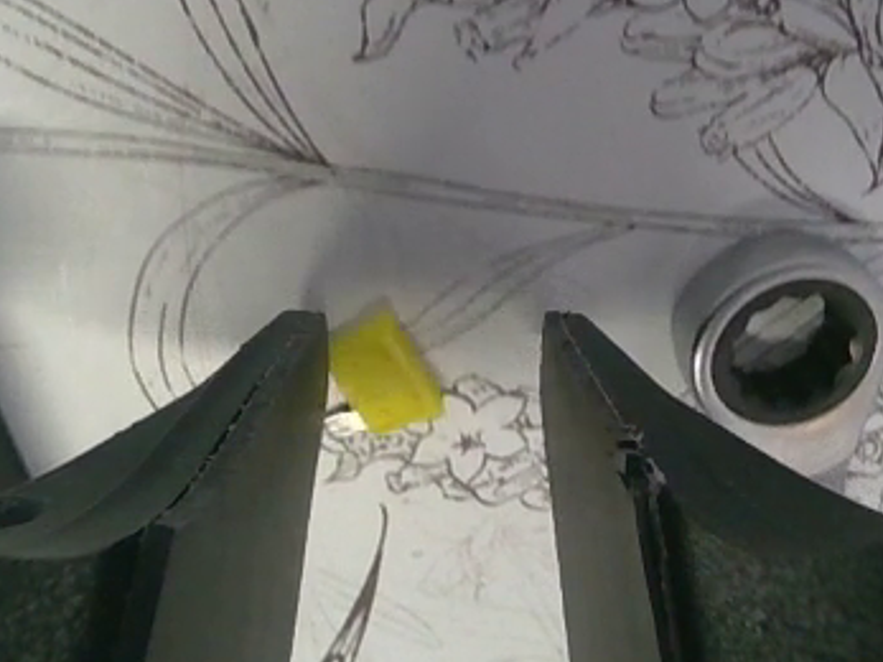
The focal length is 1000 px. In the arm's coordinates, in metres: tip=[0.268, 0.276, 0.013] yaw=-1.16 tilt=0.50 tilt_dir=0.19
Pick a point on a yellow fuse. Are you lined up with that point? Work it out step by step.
Yellow fuse: at (380, 373)
Spot straight below the gripper: (408, 324)
Offset right in the picture: about -0.005 m
Offset up in the picture: about -0.008 m
Picture right, in the arm's axes = (cos(yaw), sin(yaw)) = (cos(-1.16), sin(-1.16)) = (0.399, -0.917)
Picture up, in the arm's axes = (-sin(yaw), cos(yaw)) = (0.917, 0.399)
Move = offset right * picture right + offset up * picture up = -0.005 * (0.399, -0.917) + (-0.008) * (0.917, 0.399) = (-0.009, 0.001) m
New position = tip + move = (0.268, 0.276) + (-0.009, 0.001) = (0.259, 0.277) m
Distance to move = sqrt((-0.009)^2 + 0.001^2) = 0.009 m
Lined up (within 0.02 m)? 0.009 < 0.02, so yes
